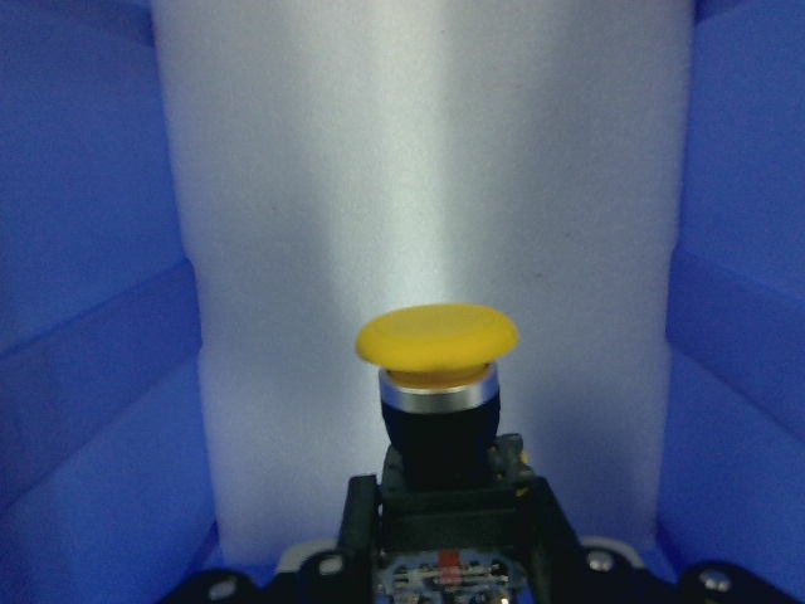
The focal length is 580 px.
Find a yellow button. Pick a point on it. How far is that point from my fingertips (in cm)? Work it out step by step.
Where the fingertips would meet: pixel (448, 512), depth ≈ 16.0 cm
Yellow button: pixel (448, 340), depth ≈ 14.6 cm
Forward = object depth − fingertip depth = 14.6 − 16.0 = -1.4 cm
Right of the fingertips ≈ -0.1 cm
Down from the fingertips ≈ -4.8 cm
Straight-line distance = √(forward² + right² + down²) = √((-1.4)² + (-0.1)² + (-4.8)²) = 5.0 cm
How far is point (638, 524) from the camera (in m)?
0.252
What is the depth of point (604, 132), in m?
0.208
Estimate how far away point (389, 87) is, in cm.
20.5
